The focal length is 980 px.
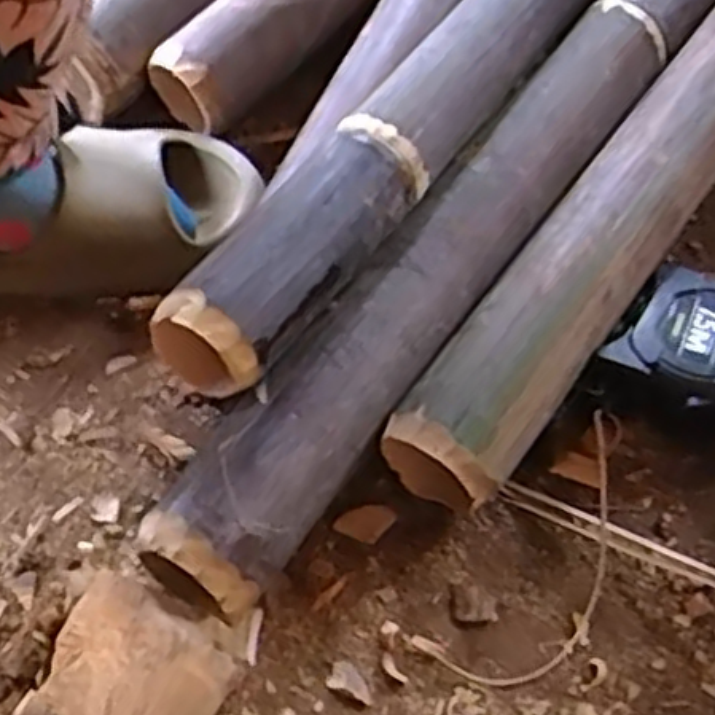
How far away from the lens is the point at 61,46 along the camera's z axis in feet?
1.58

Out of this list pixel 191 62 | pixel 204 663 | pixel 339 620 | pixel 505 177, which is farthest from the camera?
pixel 191 62

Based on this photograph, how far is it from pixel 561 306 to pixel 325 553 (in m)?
0.16

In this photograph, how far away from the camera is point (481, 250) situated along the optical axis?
0.50 metres

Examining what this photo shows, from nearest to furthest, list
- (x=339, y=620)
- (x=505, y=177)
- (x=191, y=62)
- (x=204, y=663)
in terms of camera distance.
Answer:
1. (x=204, y=663)
2. (x=339, y=620)
3. (x=505, y=177)
4. (x=191, y=62)

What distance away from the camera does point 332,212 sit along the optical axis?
459 millimetres

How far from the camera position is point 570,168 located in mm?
545

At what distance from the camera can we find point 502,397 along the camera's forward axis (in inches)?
17.75

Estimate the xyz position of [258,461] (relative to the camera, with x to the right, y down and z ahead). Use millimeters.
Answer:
(-42, 45, 422)

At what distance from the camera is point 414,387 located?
0.46 meters

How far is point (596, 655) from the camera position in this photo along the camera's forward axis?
423 mm

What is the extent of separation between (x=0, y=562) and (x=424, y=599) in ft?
0.66

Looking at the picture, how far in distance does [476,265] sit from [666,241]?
0.11m

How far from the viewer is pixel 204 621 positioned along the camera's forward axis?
0.41m

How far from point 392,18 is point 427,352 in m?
0.23

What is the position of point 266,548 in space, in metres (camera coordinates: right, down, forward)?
(-0.039, 0.082, 0.417)

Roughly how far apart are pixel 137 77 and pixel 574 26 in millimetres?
262

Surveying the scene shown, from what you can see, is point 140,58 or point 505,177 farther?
point 140,58

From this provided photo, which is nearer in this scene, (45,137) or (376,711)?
(376,711)

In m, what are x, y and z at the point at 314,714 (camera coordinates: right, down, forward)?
(-0.019, 0.154, 0.416)

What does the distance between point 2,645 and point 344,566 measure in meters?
0.16

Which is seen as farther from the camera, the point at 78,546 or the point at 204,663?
the point at 78,546

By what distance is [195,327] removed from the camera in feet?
1.36
